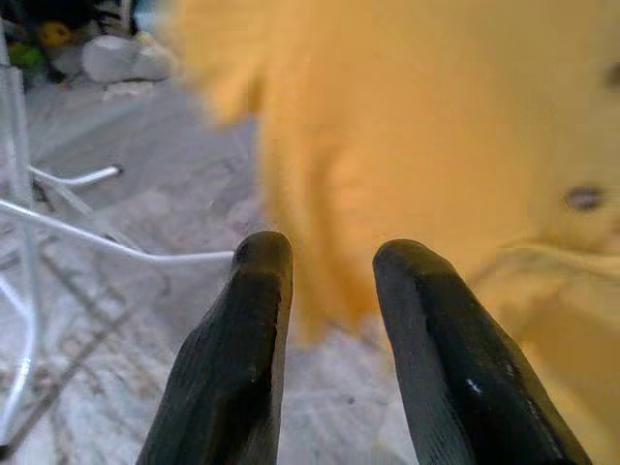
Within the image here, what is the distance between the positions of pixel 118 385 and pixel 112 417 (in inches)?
2.40

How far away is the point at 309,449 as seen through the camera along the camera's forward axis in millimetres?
712

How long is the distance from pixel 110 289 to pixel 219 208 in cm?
34.0

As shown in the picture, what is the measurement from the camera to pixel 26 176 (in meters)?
0.61

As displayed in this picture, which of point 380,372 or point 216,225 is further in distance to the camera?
point 216,225

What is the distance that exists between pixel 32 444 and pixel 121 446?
0.16 m

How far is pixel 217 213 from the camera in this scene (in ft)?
3.57

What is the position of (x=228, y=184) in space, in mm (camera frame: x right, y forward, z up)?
(-257, 1167, 141)

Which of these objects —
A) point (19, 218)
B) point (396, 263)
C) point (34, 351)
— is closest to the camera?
point (396, 263)

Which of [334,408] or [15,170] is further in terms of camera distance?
[334,408]

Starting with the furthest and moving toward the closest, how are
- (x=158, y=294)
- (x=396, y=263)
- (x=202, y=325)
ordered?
(x=158, y=294) > (x=396, y=263) > (x=202, y=325)

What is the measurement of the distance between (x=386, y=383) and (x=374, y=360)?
0.05m

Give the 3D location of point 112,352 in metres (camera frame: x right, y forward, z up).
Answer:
(-0.428, 0.832, -0.254)

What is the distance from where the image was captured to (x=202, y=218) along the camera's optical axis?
1.08 m

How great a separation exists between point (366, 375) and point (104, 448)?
1.662ft

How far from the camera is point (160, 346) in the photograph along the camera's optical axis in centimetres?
84.0

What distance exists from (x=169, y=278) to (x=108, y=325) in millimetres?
161

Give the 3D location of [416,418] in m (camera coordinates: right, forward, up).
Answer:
(0.018, 0.071, -0.034)

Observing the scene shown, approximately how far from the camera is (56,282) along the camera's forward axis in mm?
943

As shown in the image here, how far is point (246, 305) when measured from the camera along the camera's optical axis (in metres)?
0.07

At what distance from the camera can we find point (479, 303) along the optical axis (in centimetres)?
6.9

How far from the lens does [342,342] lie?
844 millimetres

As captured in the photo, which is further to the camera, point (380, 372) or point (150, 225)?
point (150, 225)
